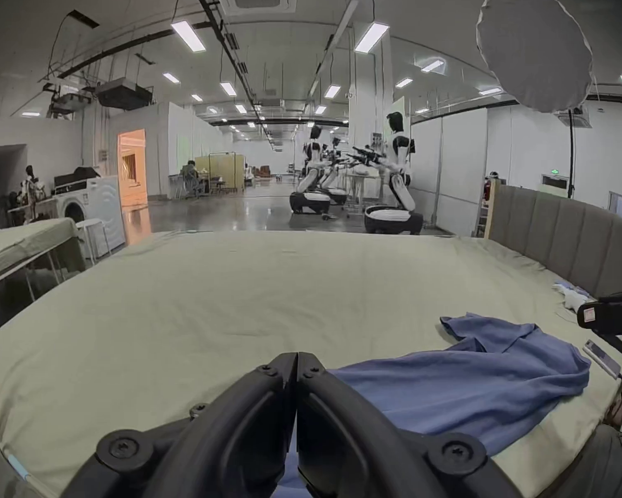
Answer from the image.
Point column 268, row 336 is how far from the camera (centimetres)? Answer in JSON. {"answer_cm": 39.8}
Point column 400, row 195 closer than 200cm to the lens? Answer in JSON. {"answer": false}
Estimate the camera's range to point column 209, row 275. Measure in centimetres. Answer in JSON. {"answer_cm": 62.6}
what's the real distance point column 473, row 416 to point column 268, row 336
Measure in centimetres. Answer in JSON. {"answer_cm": 35.3}
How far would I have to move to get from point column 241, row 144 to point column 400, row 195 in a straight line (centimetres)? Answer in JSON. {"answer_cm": 648.5}
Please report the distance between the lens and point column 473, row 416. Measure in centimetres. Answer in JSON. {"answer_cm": 20.5}
